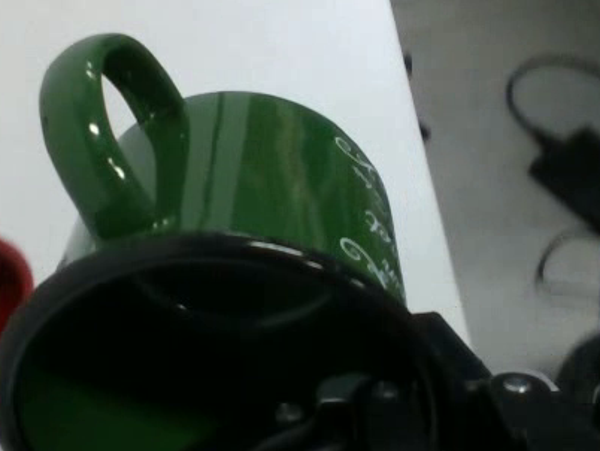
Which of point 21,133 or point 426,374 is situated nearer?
point 426,374

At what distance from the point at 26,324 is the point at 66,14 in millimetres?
506

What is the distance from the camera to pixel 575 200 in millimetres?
1485

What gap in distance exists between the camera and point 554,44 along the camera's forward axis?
66.57 inches

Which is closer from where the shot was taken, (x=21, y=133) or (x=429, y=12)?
(x=21, y=133)

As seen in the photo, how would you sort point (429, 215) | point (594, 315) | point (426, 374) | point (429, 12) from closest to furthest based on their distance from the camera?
point (426, 374), point (429, 215), point (594, 315), point (429, 12)

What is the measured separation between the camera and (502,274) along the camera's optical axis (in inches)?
56.92

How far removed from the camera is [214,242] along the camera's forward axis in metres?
0.14

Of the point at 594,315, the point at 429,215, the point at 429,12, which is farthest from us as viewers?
the point at 429,12

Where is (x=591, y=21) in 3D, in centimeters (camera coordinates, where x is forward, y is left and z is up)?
(171.5, -53.6, 37.5)

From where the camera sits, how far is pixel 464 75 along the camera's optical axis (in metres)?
1.66

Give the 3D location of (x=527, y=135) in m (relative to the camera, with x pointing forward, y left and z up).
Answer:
(1.583, -0.391, 0.155)

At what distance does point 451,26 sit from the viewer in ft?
5.65

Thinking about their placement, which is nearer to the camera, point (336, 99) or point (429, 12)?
point (336, 99)

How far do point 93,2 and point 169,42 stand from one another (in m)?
0.07

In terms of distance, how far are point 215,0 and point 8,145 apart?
6.76 inches

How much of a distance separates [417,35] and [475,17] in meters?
0.12

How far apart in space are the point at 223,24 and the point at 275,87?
0.215 ft

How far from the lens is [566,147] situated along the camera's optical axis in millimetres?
1539

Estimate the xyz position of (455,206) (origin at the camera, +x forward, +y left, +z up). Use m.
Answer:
(1.515, -0.259, 0.031)

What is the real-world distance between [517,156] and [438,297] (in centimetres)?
111.4

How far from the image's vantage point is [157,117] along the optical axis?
0.20 meters

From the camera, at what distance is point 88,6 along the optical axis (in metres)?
0.62
